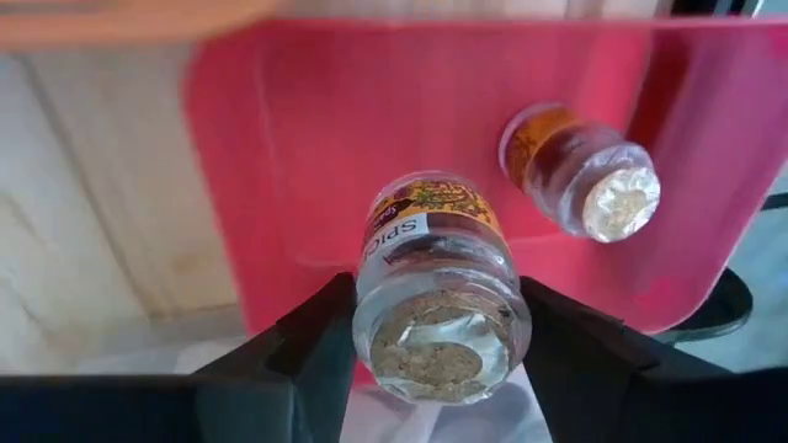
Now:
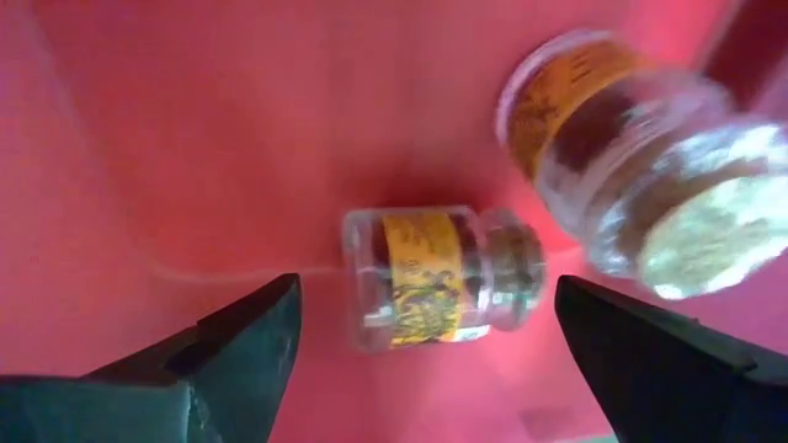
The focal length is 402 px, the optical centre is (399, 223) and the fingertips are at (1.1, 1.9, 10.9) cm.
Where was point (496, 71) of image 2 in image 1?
[498, 121]
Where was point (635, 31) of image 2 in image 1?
[582, 94]
